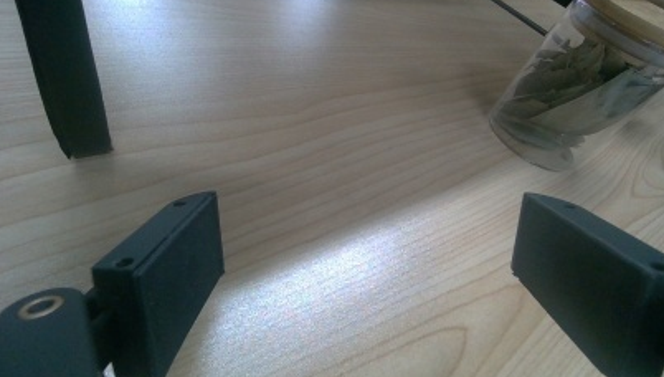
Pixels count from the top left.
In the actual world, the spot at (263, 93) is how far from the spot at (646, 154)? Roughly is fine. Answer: About 30 cm
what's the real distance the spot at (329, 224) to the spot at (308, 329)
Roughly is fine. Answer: About 4 cm
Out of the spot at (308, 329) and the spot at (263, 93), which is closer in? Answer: The spot at (308, 329)
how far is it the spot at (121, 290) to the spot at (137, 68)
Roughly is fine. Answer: About 15 cm
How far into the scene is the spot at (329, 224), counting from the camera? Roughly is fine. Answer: About 14 cm
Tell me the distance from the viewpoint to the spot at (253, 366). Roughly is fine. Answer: About 10 cm
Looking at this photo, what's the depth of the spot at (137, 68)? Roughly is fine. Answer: About 17 cm
